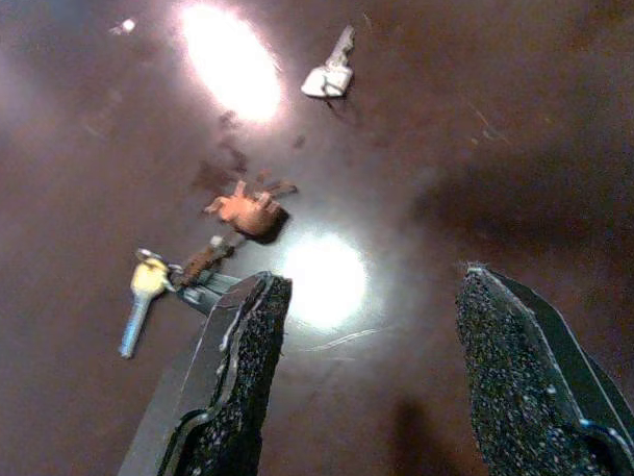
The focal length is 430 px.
Operator: How far does the keys located at [212, 260] lie from the point of view of this shot?
Robot: Roughly 20.3 centimeters.
Operator: How far does pixel [523, 117] lie from the point of view of this shot?
Robot: Roughly 17.5 centimeters.
Operator: How far does the loose silver key located at [331, 78] lie from the point of view of this shot?
Robot: Roughly 22.7 centimeters.
Operator: How far does pixel [224, 337] lie from the point of view of this shot?
Robot: Roughly 7.6 centimeters.
Operator: How far does pixel [510, 238] lie from the point of view of this shot?
Robot: Roughly 15.4 centimeters.
Operator: How far does pixel [630, 98] lie from the point of view of this shot?
Robot: Roughly 16.1 centimeters.
Operator: I need to know if pixel [517, 315] is closer than 5 centimeters to the camera. True or false?
Robot: False.
